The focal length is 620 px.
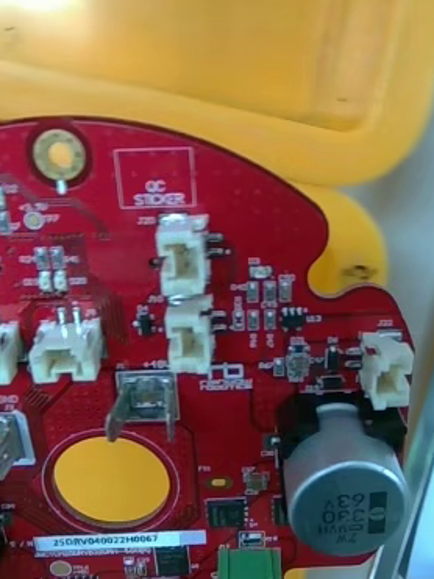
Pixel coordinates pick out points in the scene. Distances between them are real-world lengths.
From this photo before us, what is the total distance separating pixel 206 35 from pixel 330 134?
0.080 meters

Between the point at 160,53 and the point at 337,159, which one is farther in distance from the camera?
the point at 160,53

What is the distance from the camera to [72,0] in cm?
22.0

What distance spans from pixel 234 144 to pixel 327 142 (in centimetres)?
2.5

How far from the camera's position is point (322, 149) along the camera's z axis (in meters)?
0.170

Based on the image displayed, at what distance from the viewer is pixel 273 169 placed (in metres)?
0.170

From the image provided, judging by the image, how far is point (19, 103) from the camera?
6.48 inches

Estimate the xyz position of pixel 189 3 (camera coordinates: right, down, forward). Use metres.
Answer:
(-0.009, -0.099, 0.222)

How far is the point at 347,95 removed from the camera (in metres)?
0.227

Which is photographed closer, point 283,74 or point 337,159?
point 337,159

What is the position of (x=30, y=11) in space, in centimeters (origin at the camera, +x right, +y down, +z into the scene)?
(-6.3, -9.4, 22.0)

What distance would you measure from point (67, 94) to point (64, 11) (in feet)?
0.237

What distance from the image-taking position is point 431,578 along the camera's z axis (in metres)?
0.282

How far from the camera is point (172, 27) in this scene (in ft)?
0.734

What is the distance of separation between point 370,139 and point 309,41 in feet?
0.247

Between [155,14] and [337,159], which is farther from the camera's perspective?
[155,14]

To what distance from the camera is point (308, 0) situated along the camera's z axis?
0.735ft

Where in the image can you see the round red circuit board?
[163,372]
